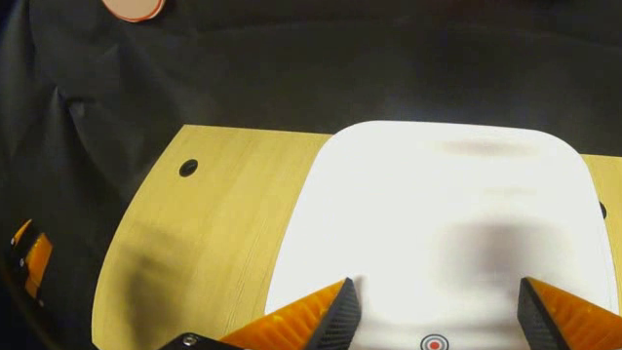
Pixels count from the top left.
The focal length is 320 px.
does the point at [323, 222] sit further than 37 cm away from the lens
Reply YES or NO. NO
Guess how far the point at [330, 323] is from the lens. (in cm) 11.9 cm
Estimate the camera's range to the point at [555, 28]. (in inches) 8.4 in
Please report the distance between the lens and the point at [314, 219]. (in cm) 22.2 cm
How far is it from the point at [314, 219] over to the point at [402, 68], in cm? 26.1 cm
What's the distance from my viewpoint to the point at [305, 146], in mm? 646 mm
